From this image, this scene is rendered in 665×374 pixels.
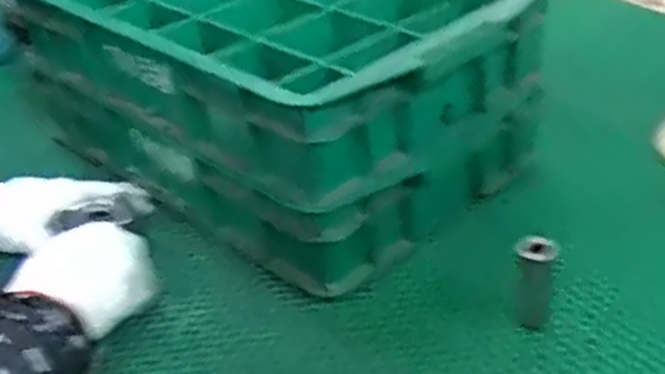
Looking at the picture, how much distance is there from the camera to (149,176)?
2.972 ft

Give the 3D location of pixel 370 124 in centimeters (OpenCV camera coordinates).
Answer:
(3.2, -4.8, 66.6)

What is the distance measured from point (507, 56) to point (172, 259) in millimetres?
374

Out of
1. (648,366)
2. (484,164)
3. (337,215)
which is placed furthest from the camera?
(484,164)

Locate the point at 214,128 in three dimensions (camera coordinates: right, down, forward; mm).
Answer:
(-111, -54, 826)

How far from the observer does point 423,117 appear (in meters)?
0.74

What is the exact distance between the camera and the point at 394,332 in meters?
0.68

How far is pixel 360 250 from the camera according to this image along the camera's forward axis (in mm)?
749

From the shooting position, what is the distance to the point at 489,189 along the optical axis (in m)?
0.83

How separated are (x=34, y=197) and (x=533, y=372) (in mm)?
508

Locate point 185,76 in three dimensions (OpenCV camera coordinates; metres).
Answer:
(-0.126, -0.095, 0.764)

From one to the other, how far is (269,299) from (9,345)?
22.0 centimetres

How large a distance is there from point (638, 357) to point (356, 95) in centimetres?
30.2

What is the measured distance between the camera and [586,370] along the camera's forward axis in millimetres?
619

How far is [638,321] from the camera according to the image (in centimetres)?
65.8

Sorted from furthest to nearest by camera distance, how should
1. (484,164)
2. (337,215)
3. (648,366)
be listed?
(484,164)
(337,215)
(648,366)

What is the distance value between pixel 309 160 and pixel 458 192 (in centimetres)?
19.6

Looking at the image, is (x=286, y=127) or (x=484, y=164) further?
(x=484, y=164)

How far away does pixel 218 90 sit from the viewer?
77.1cm

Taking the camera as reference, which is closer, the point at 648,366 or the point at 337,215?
the point at 648,366

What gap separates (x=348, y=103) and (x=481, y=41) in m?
0.15

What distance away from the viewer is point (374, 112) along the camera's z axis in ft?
2.18
